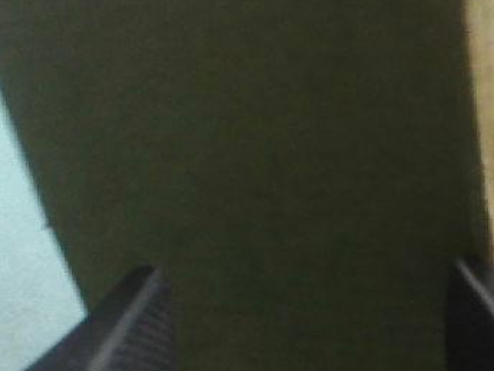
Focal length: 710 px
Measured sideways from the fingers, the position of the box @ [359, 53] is 0.7 centimeters right.
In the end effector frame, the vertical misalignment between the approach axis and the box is 4.3 centimeters up.
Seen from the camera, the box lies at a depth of 11.5 centimeters.
